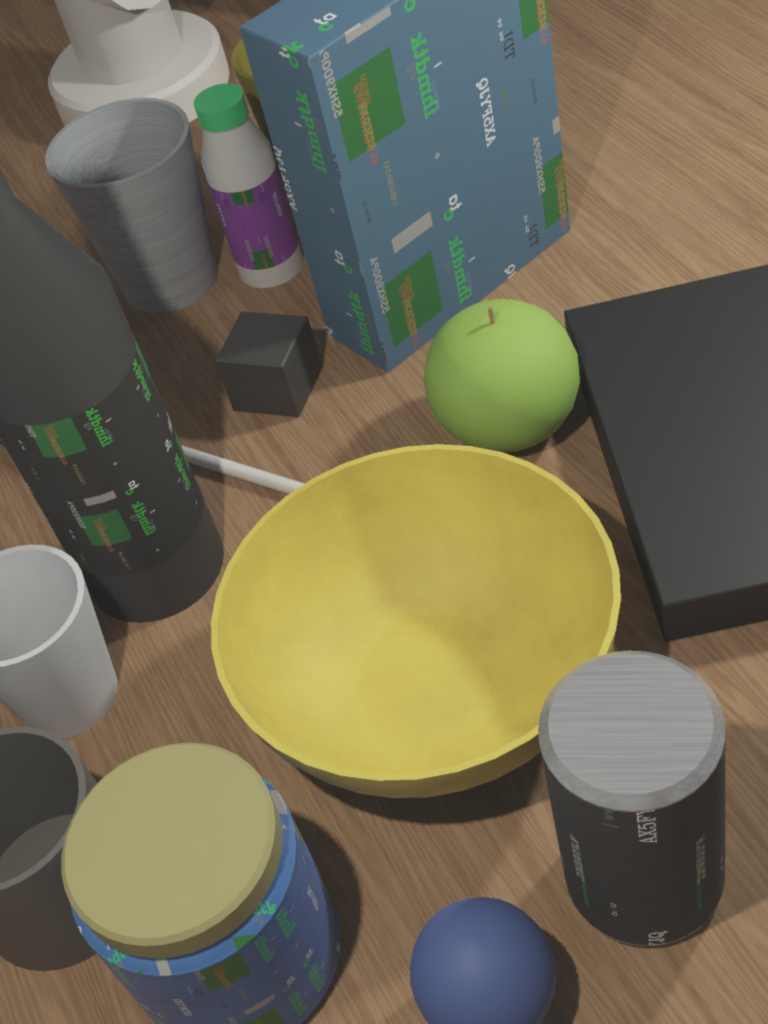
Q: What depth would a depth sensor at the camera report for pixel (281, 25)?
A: 67.6 cm
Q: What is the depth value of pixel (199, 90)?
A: 101.0 cm
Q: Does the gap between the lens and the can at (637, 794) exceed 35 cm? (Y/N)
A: Y
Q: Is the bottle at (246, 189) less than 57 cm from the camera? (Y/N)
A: N
